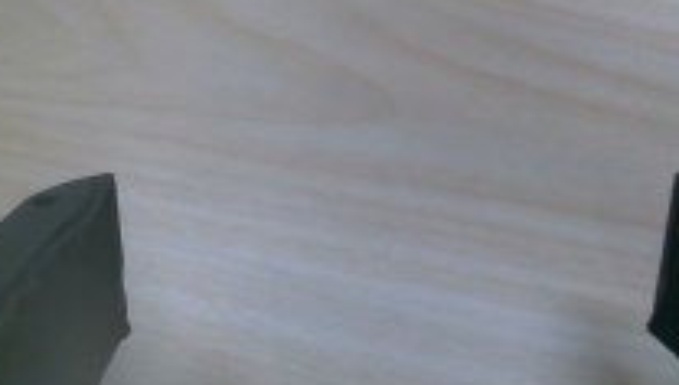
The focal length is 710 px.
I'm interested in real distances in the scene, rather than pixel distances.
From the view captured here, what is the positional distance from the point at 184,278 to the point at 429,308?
4.4 centimetres

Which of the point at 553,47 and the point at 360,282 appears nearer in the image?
the point at 360,282

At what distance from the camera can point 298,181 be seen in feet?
0.447

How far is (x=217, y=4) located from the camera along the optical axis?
0.159 metres

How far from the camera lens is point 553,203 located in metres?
0.130

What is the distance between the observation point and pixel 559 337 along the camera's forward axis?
0.119m

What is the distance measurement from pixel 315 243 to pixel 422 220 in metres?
0.020

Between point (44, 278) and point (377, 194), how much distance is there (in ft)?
0.232

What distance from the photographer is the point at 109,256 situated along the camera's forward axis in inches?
3.64

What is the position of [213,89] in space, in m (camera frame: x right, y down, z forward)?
(-0.026, -0.022, 0.148)

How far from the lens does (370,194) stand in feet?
0.439

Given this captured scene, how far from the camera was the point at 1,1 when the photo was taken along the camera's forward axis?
16.5 centimetres

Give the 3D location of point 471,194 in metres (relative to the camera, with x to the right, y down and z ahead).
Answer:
(0.024, 0.000, 0.132)

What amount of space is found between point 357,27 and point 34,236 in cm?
9.3

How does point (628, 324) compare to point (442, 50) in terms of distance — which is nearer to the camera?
point (628, 324)

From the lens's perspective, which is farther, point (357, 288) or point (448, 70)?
point (448, 70)

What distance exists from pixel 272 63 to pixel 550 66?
2.26 inches

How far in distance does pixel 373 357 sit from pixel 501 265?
0.028 m

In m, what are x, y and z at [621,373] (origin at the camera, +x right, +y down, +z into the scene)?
(0.045, 0.029, 0.115)

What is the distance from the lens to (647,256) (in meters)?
0.124

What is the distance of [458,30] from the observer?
5.92 inches
